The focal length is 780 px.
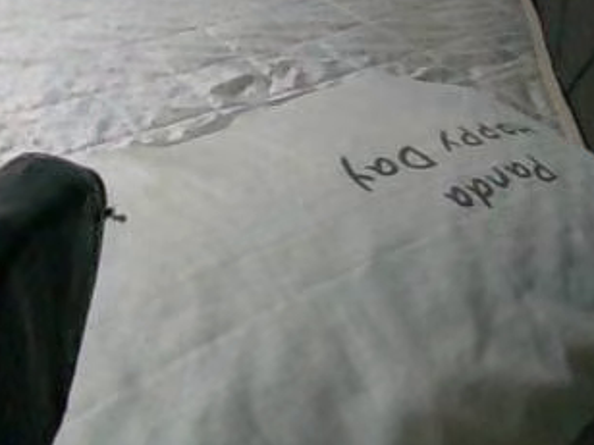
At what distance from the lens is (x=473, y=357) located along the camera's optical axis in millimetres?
379

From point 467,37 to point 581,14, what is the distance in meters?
0.174

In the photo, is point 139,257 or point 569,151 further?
point 569,151

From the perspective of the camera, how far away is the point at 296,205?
411 millimetres

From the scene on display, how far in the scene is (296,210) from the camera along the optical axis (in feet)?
1.335

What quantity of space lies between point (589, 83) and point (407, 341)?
500 millimetres

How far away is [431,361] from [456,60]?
0.615 meters

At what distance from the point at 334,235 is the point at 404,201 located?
5.0 cm

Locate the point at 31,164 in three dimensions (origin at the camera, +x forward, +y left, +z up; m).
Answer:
(0.089, 0.030, 0.007)

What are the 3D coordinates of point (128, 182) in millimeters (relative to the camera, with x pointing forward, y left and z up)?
(438, 93, 23)

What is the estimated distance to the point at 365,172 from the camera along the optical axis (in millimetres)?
439

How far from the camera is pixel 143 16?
973 mm

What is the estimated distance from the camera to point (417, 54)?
0.918m

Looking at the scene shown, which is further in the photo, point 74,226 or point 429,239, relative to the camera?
point 429,239

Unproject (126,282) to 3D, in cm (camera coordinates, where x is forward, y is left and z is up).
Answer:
(36.1, 7.7, -2.6)

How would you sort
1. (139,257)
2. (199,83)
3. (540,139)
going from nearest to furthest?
(139,257), (540,139), (199,83)

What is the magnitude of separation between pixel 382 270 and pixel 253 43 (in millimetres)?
598

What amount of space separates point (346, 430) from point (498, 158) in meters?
0.208

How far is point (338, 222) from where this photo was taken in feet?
1.324

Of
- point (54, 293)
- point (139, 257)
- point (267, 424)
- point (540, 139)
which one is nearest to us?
point (54, 293)

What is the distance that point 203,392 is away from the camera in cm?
32.7

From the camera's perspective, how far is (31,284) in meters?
0.078

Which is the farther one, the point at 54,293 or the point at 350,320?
the point at 350,320
